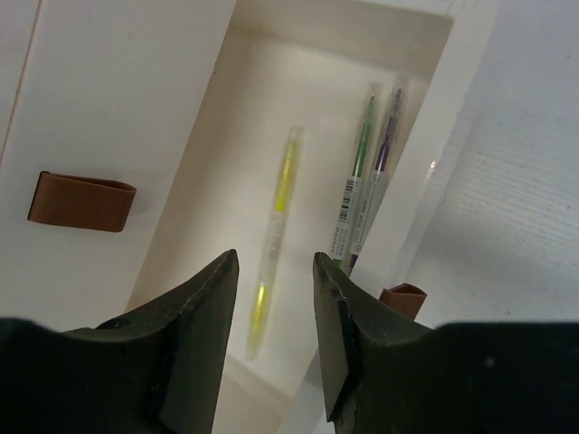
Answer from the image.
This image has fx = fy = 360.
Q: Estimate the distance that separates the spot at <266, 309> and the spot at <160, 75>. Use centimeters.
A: 15.7 centimeters
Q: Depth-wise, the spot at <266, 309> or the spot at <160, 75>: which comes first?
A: The spot at <160, 75>
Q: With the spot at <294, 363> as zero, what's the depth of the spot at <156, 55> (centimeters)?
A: -8.5 centimeters
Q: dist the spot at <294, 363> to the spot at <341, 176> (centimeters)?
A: 12.5 centimeters
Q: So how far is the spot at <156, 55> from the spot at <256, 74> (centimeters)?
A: 10.4 centimeters
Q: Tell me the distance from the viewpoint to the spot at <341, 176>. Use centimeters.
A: 21.7 centimeters
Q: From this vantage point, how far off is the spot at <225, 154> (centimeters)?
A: 25.2 centimeters
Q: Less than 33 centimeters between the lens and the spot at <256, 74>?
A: Yes
